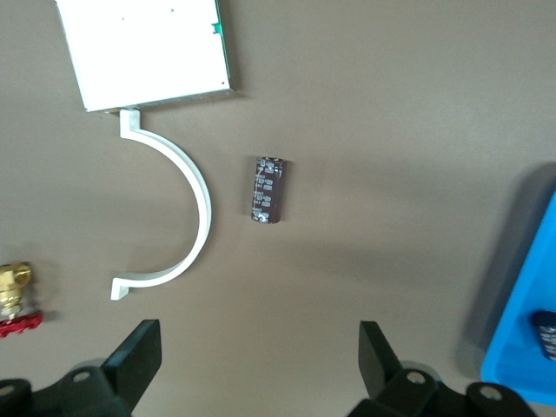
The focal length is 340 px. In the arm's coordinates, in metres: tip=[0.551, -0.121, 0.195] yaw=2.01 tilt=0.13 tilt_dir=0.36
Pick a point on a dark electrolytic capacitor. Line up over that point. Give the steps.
Dark electrolytic capacitor: pixel (265, 208)
Spot straight below the gripper: (272, 229)
Offset right in the image ≈ -0.005 m
Offset up in the image ≈ 0.029 m
Image right, in the arm's axes = (cos(yaw), sin(yaw)) = (cos(2.01), sin(2.01)) = (-0.425, 0.905)
Image up, in the arm's axes = (-sin(yaw), cos(yaw)) = (-0.905, -0.425)
Move = offset right * image right + offset up * image up = -0.005 * (-0.425, 0.905) + 0.029 * (-0.905, -0.425) = (-0.024, -0.017) m
Goal = tip + move = (0.551, -0.121) + (-0.024, -0.017) = (0.527, -0.138) m
Length of the move = sqrt((-0.024)^2 + (-0.017)^2) = 0.029 m
Lined up before the move (within 0.02 m)? 0.029 >= 0.02, so no
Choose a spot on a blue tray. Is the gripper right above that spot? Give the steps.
Blue tray: pixel (514, 364)
Spot straight below the gripper: (272, 229)
Offset right in the image ≈ 0.282 m
Offset up in the image ≈ -0.173 m
Image right, in the arm's axes = (cos(yaw), sin(yaw)) = (cos(2.01), sin(2.01)) = (-0.425, 0.905)
Image up, in the arm's axes = (-sin(yaw), cos(yaw)) = (-0.905, -0.425)
Move = offset right * image right + offset up * image up = 0.282 * (-0.425, 0.905) + (-0.173) * (-0.905, -0.425) = (0.037, 0.329) m
Goal = tip + move = (0.551, -0.121) + (0.037, 0.329) = (0.588, 0.208) m
Length of the move = sqrt(0.037^2 + 0.329^2) = 0.331 m
Lined up (within 0.02 m)? 0.331 >= 0.02, so no
